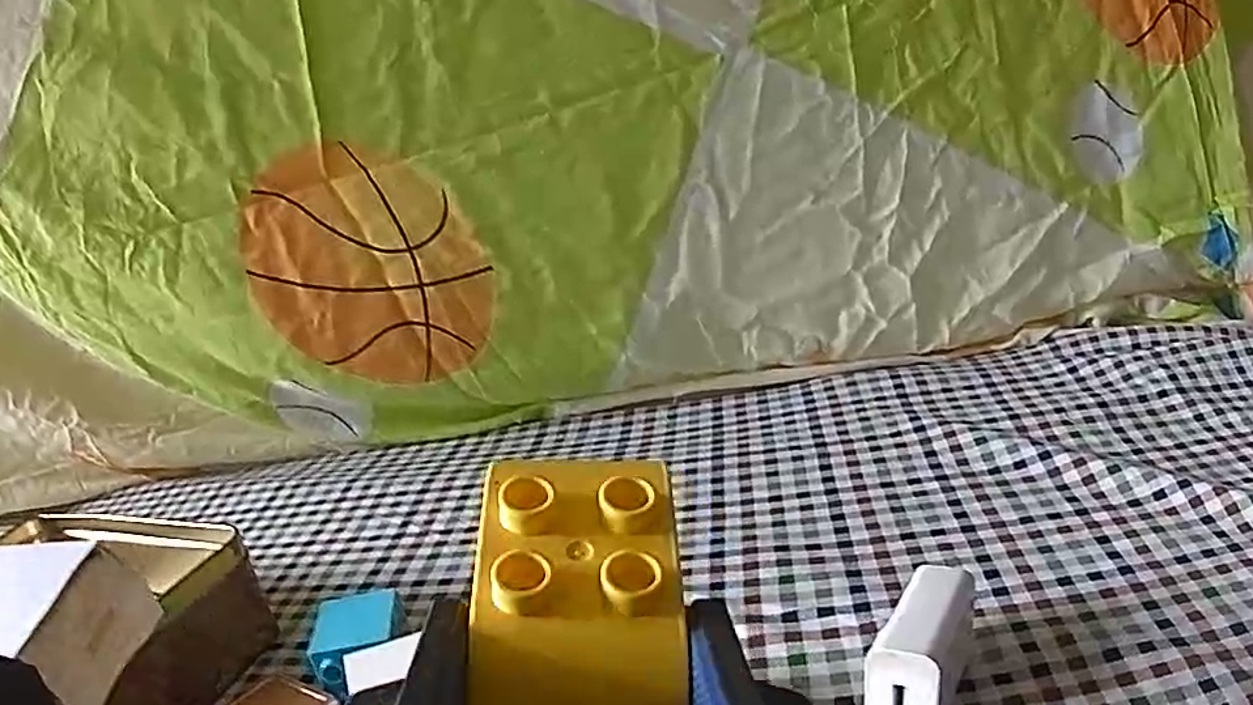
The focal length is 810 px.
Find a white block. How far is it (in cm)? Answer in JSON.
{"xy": [914, 661], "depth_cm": 19.9}
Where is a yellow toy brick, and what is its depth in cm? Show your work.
Position in the image: (580, 608)
Opposite edges: (470, 624), (684, 624)
Apparent size = 684 - 470 = 214 px
Real size: about 3.1 cm
Depth = focal length * real size / apparent size = 810 * 3.1 / 214 = 11.7 cm
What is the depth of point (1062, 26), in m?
0.399
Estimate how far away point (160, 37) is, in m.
0.421
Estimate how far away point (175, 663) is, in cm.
28.2
